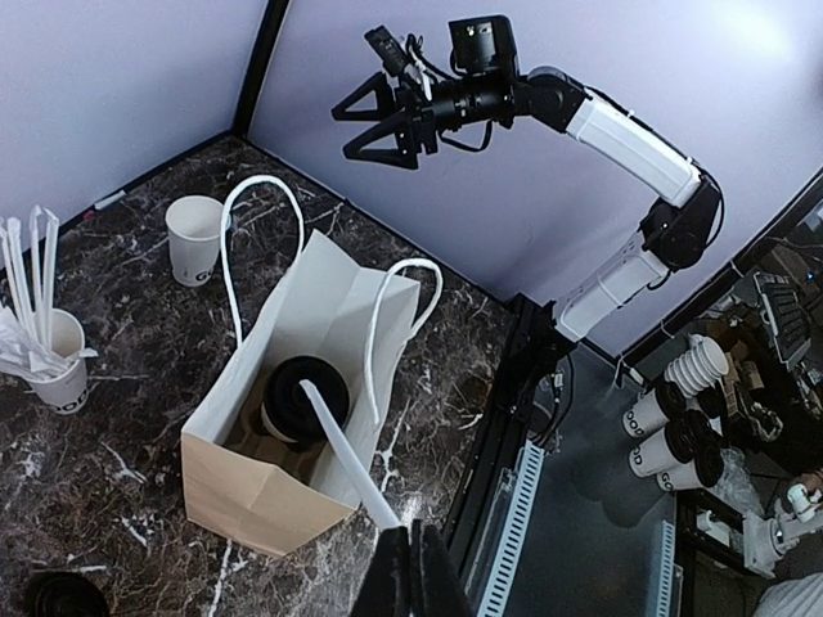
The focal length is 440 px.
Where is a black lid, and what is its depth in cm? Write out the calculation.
Pixel: (289, 410)
Opposite edges: (277, 429), (335, 370)
Size in the image = sqrt((335 - 277)**2 + (429 - 370)**2) = 83 px
Actual size ~ 8.1 cm
Depth = focal length * actual size / size in the image = 440 * 8.1 / 83 = 42.9 cm
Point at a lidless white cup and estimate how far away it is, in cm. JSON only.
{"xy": [193, 217], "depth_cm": 55.3}
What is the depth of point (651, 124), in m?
0.622
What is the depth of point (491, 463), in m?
0.628
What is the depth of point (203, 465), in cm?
25.4
